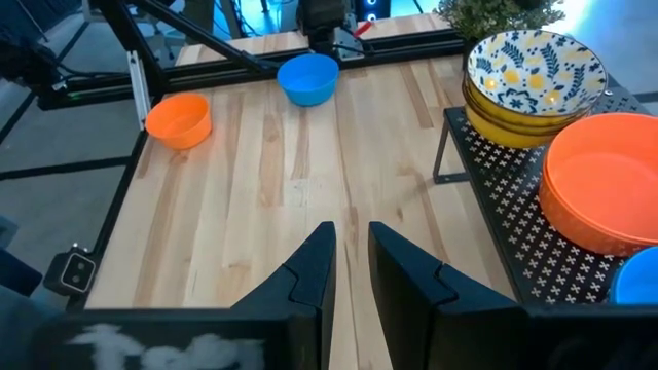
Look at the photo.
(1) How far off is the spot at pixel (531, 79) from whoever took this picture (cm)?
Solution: 35.7 cm
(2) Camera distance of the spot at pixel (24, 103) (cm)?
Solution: 222.9 cm
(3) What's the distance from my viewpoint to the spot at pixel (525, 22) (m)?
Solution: 0.504 m
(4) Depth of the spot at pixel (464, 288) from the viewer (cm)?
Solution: 6.4 cm
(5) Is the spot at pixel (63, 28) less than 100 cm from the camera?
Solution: no
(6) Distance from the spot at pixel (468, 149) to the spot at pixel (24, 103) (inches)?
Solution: 115.0 in
